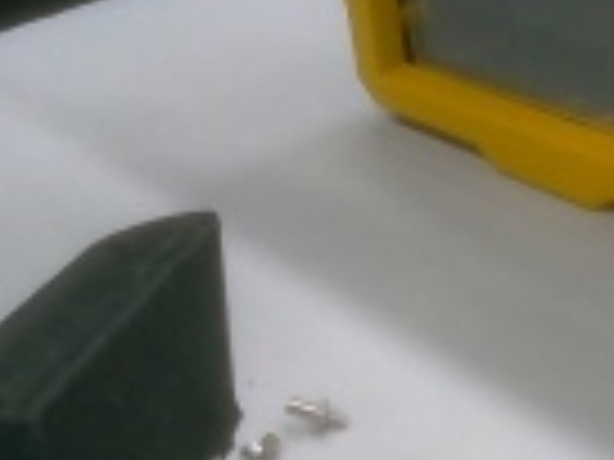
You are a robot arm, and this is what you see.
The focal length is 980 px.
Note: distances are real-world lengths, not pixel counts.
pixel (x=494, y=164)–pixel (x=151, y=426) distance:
302 millimetres
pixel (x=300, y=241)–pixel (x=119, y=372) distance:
276 millimetres
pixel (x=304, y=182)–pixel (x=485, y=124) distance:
74 millimetres
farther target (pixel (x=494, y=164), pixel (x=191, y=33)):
pixel (x=191, y=33)
